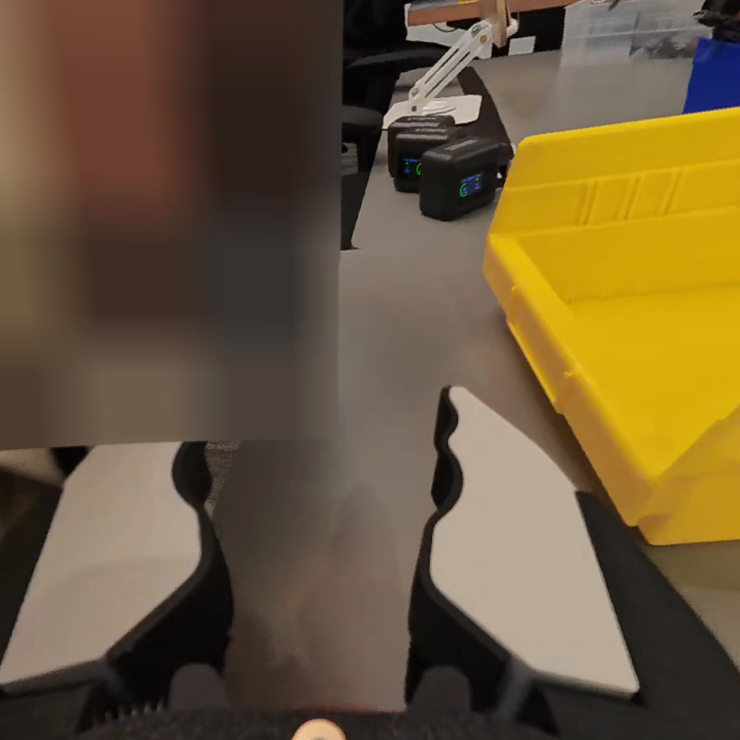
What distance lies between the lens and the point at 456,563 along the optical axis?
0.240ft

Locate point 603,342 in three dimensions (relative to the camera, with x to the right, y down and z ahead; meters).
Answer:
(0.137, -0.013, 0.301)

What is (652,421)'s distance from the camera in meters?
0.246

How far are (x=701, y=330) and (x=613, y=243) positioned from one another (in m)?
0.073

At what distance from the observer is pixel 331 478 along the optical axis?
229 millimetres

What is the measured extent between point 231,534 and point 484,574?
0.162 m

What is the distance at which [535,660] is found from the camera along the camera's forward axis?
60mm

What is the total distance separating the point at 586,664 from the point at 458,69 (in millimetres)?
932

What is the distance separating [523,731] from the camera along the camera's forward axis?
0.158ft

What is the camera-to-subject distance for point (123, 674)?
54 millimetres

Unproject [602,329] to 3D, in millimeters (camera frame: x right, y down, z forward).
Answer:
(141, -21, 313)

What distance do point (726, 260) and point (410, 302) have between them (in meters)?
0.198

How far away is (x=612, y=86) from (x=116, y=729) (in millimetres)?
1144

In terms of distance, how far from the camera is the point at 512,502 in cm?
8.7

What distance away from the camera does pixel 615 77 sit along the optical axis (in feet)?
3.309

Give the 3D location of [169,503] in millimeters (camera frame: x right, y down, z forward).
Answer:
(-36, 24, 79)

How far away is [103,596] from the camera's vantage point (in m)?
0.061
